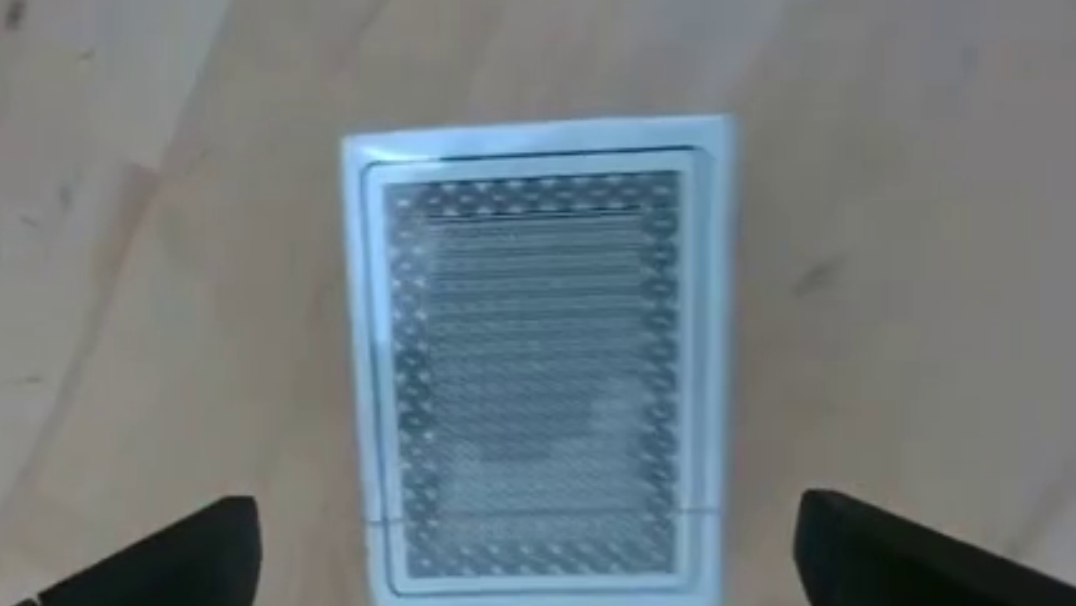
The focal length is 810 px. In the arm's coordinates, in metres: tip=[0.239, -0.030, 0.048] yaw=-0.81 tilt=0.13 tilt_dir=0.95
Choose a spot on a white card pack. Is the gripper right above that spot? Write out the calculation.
White card pack: at (541, 371)
Where the gripper would land: (508, 430)
Gap right in the image ~ 0.006 m
Gap up in the image ~ 0.011 m
Image right, in the arm's axes = (cos(yaw), sin(yaw)) = (cos(-0.81), sin(-0.81)) = (0.689, -0.724)
Image up, in the arm's axes = (-sin(yaw), cos(yaw)) = (0.724, 0.689)
Move = gap right * image right + gap up * image up = 0.006 * (0.689, -0.724) + 0.011 * (0.724, 0.689) = (0.012, 0.003) m
Goal = tip + move = (0.239, -0.030) + (0.012, 0.003) = (0.251, -0.027) m
Length of the move = sqrt(0.012**2 + 0.003**2) = 0.012 m
Lined up (within 0.02 m)? 0.012 < 0.02, so yes
